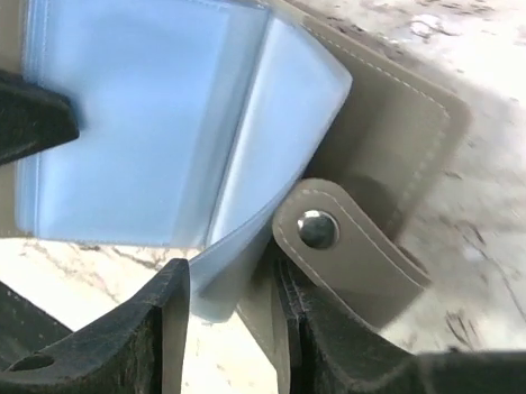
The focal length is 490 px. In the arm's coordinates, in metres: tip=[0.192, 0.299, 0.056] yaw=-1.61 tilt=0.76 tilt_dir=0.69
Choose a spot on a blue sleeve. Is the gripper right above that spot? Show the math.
Blue sleeve: at (268, 162)
Going straight down, the gripper lands at: (231, 269)
Offset right in the image ≈ 0.007 m
Offset up in the image ≈ 0.032 m
Image right, in the arm's axes = (cos(yaw), sin(yaw)) = (cos(-1.61), sin(-1.61)) = (-0.039, -0.999)
Image up, in the arm's axes = (-sin(yaw), cos(yaw)) = (0.999, -0.039)
Move = offset right * image right + offset up * image up = 0.007 * (-0.039, -0.999) + 0.032 * (0.999, -0.039) = (0.032, -0.008) m
New position = tip + move = (0.192, 0.299) + (0.032, -0.008) = (0.224, 0.291) m
Distance to move = sqrt(0.032^2 + (-0.008)^2) = 0.033 m
Lined up (within 0.02 m)? 0.033 >= 0.02, so no
